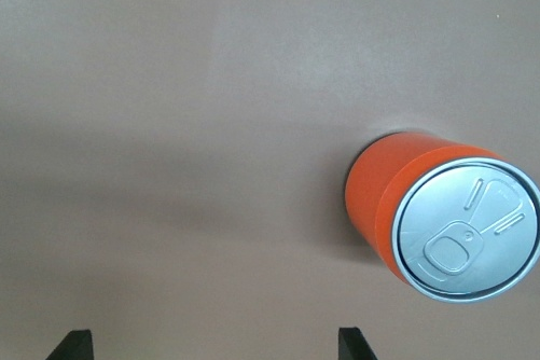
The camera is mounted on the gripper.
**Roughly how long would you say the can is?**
254 mm.

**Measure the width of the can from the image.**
167 mm.

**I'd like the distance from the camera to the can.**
448 mm.

